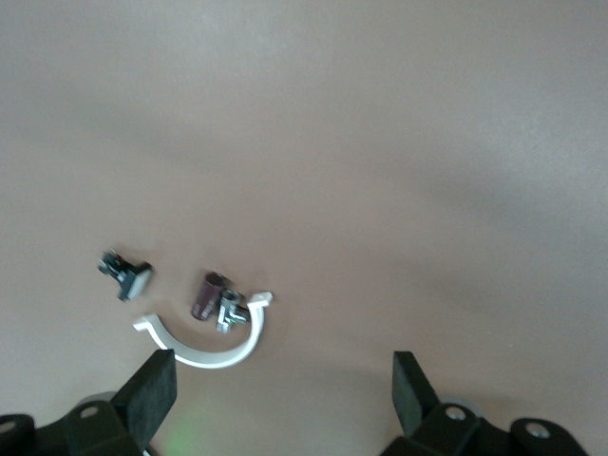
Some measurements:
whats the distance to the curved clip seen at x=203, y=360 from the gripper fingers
40.6 cm.
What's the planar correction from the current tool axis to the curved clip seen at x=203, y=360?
Left by 13.8 cm / down by 15.3 cm.
